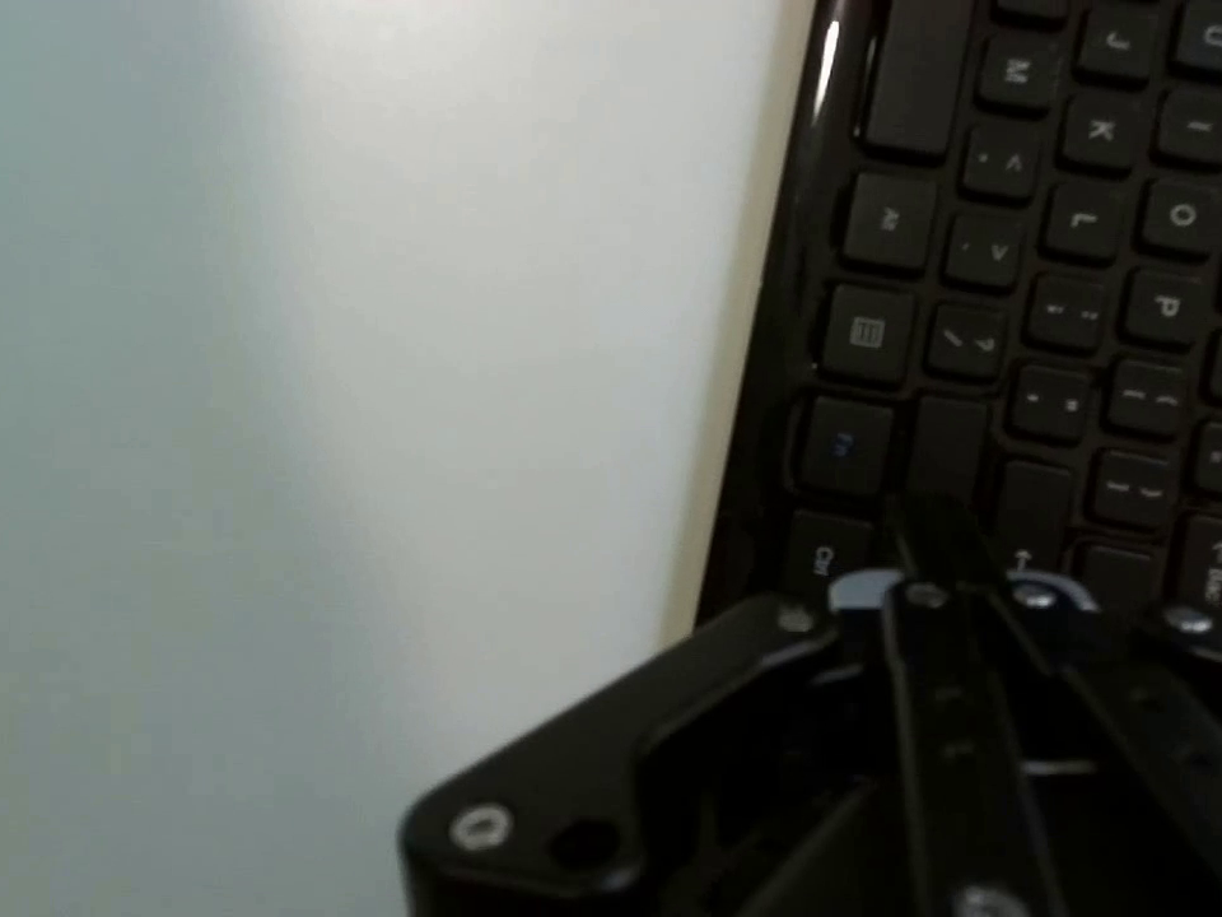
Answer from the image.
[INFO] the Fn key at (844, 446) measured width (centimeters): 1.7
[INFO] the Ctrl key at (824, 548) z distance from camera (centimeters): 19.2
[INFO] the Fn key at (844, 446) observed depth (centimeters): 19.2
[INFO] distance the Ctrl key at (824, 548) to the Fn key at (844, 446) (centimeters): 2.1
